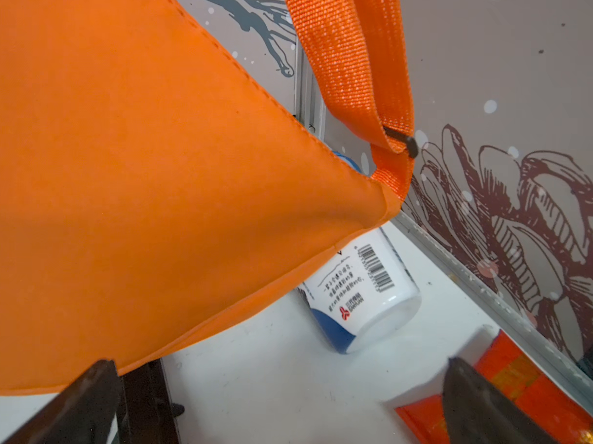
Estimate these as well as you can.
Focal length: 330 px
**Question:** Estimate how much forward motion is left before the fingertips draw level with the white bottle located at (x=361, y=295). (in mm) Use a full sentence.
**Answer:** The remaining forward travel before the fingers are even with the white bottle located at (x=361, y=295) is 81 millimetres.

**Question:** Is the orange bag located at (x=15, y=152) still farther away than 12 millimetres along the line the tool tip is pointing?
**Answer:** yes

**Question:** Estimate the sideways and vertical offset of the orange bag located at (x=15, y=152) from the gripper's line of sight. (in mm) Use a full sentence.
**Answer:** In the wrist camera view, aligning the jaws with the orange bag located at (x=15, y=152) takes a move of 78 millimetres to the left and 54 millimetres up.

**Question:** Would you need to slide right to line up with the white bottle located at (x=361, y=295)?
**Answer:** yes

